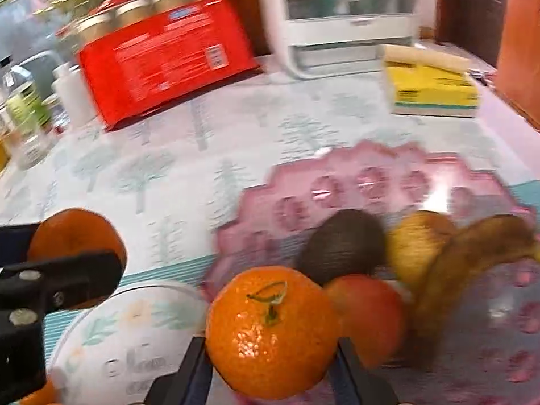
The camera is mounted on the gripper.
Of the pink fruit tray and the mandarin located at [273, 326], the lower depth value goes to the mandarin.
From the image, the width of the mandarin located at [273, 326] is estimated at 43 mm.
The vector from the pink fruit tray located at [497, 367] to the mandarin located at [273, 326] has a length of 195 mm.
